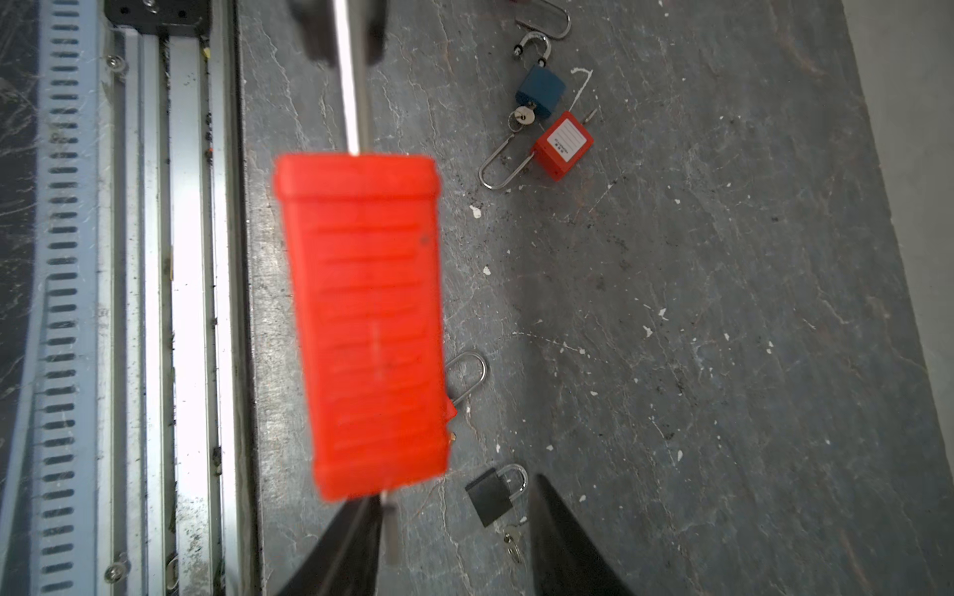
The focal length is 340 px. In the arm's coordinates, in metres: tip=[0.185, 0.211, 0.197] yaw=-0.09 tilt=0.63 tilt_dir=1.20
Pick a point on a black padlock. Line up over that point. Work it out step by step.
Black padlock: at (493, 495)
Spot straight below the gripper: (408, 395)
Offset right in the picture ≈ 0.069 m
Offset up in the picture ≈ -0.075 m
Picture right, in the arm's axes = (cos(yaw), sin(yaw)) = (cos(-0.09), sin(-0.09)) = (0.996, -0.090)
Picture up, in the arm's axes = (-sin(yaw), cos(yaw)) = (0.090, 0.996)
Move = offset right · picture right + offset up · picture up = 0.069 · (0.996, -0.090) + (-0.075) · (0.090, 0.996) = (0.062, -0.081) m
New position = tip + move = (0.185, 0.211) + (0.062, -0.081) = (0.247, 0.130) m
Length of the move = √(0.062² + (-0.081)²) = 0.102 m
Already lined up (within 0.02 m)? 0.102 ≥ 0.02, so no
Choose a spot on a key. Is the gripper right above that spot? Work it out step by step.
Key: at (391, 532)
Spot straight below the gripper: (408, 395)
Offset right in the picture ≈ -0.017 m
Offset up in the picture ≈ 0.000 m
Picture right, in the arm's axes = (cos(yaw), sin(yaw)) = (cos(-0.09), sin(-0.09)) = (0.996, -0.090)
Picture up, in the arm's axes = (-sin(yaw), cos(yaw)) = (0.090, 0.996)
Move = offset right · picture right + offset up · picture up = -0.017 · (0.996, -0.090) + 0.000 · (0.090, 0.996) = (-0.017, 0.002) m
New position = tip + move = (0.185, 0.211) + (-0.017, 0.002) = (0.168, 0.213) m
Length of the move = √((-0.017)² + 0.002²) = 0.017 m
Lined up (within 0.02 m)? 0.017 < 0.02, so yes
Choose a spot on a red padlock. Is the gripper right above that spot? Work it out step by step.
Red padlock: at (366, 319)
Spot straight below the gripper: (408, 395)
Offset right in the picture ≈ -0.023 m
Offset up in the picture ≈ 0.041 m
Picture right, in the arm's axes = (cos(yaw), sin(yaw)) = (cos(-0.09), sin(-0.09)) = (0.996, -0.090)
Picture up, in the arm's axes = (-sin(yaw), cos(yaw)) = (0.090, 0.996)
Move = offset right · picture right + offset up · picture up = -0.023 · (0.996, -0.090) + 0.041 · (0.090, 0.996) = (-0.019, 0.043) m
New position = tip + move = (0.185, 0.211) + (-0.019, 0.043) = (0.166, 0.254) m
Length of the move = √((-0.019)² + 0.043²) = 0.047 m
Lined up (within 0.02 m)? 0.047 ≥ 0.02, so no
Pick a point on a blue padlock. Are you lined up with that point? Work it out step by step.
Blue padlock: at (540, 90)
Spot straight below the gripper: (408, 395)
Offset right in the picture ≈ 0.120 m
Offset up in the picture ≈ 0.263 m
Picture right, in the arm's axes = (cos(yaw), sin(yaw)) = (cos(-0.09), sin(-0.09)) = (0.996, -0.090)
Picture up, in the arm's axes = (-sin(yaw), cos(yaw)) = (0.090, 0.996)
Move = offset right · picture right + offset up · picture up = 0.120 · (0.996, -0.090) + 0.263 · (0.090, 0.996) = (0.143, 0.251) m
New position = tip + move = (0.185, 0.211) + (0.143, 0.251) = (0.328, 0.462) m
Length of the move = √(0.143² + 0.251²) = 0.289 m
Lined up (within 0.02 m)? 0.289 ≥ 0.02, so no
